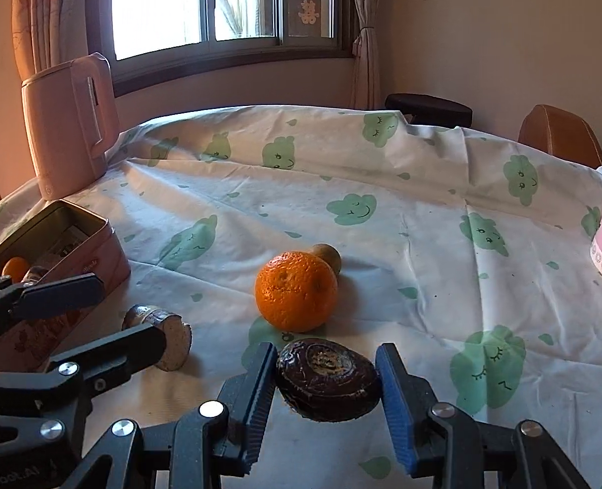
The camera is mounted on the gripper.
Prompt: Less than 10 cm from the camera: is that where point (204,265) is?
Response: no

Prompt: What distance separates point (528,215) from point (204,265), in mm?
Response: Straight line: 324 mm.

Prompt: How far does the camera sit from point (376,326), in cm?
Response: 17 cm.

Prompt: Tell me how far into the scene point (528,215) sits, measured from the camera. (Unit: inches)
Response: It's roughly 10 in from the lens.

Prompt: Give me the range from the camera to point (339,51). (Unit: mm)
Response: Estimated at 1859 mm.

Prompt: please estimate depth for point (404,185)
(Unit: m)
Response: About 0.31 m.

